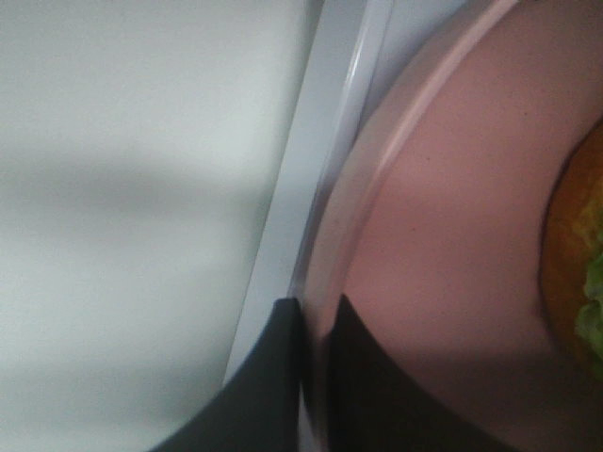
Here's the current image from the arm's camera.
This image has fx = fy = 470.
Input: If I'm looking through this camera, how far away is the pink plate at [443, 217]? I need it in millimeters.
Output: 124 mm
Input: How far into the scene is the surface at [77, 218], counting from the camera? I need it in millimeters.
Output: 159 mm
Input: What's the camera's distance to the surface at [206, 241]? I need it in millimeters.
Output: 182 mm
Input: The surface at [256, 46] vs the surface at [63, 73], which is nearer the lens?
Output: the surface at [63, 73]
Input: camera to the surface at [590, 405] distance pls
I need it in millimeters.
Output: 150 mm
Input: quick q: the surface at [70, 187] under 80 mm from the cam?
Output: no
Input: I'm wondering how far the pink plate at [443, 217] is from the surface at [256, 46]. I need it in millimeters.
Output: 95 mm
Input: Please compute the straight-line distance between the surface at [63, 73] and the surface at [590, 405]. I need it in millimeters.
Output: 195 mm
